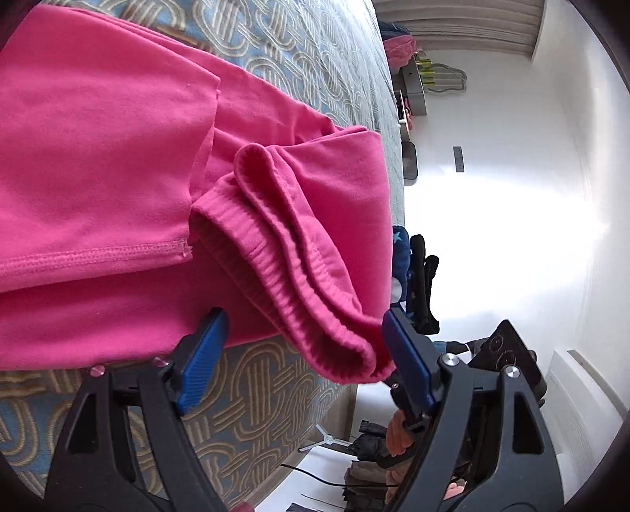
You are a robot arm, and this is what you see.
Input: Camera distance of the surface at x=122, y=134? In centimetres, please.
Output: 6.8 centimetres
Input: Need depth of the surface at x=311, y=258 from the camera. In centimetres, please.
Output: 11.7 centimetres
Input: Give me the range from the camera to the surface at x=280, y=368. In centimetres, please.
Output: 18.8 centimetres
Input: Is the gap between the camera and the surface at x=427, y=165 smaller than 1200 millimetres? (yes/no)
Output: no
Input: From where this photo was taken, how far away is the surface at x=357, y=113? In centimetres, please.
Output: 35.2 centimetres
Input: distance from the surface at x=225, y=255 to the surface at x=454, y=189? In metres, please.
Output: 2.392 metres
